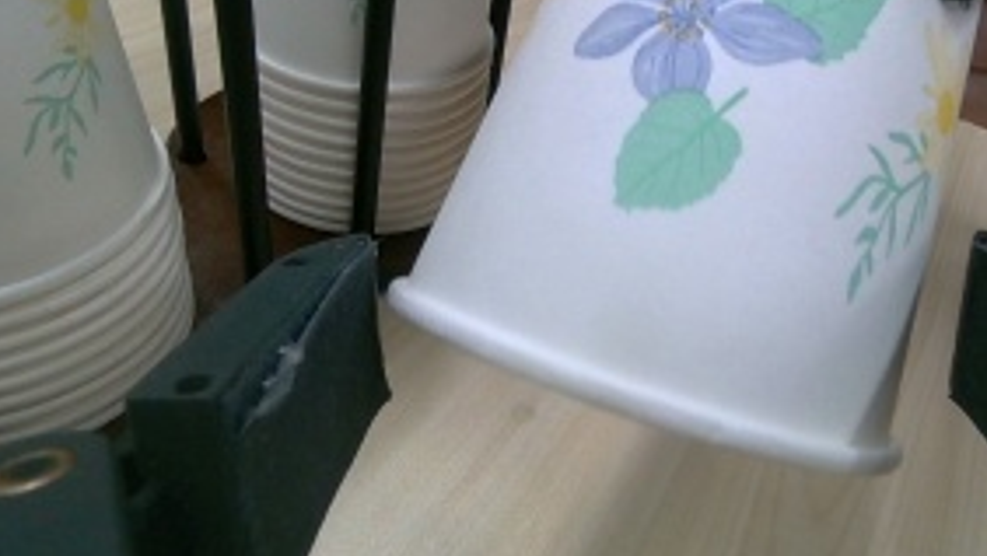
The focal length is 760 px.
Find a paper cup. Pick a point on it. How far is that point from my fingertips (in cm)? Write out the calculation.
Where the fingertips would meet: at (664, 270), depth: about 11.2 cm
Paper cup: at (673, 253), depth: about 8.0 cm
Ahead = object depth - fingertip depth = 8.0 - 11.2 = -3.2 cm
Right of the fingertips: about -0.2 cm
Down from the fingertips: about -0.4 cm
Total distance = sqrt(ahead^2 + right^2 + down^2) = sqrt((-3.2)^2 + (-0.2)^2 + (-0.4)^2) = 3.2 cm
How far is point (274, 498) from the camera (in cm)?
6.8
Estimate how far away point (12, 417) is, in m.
0.145
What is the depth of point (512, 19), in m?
0.376
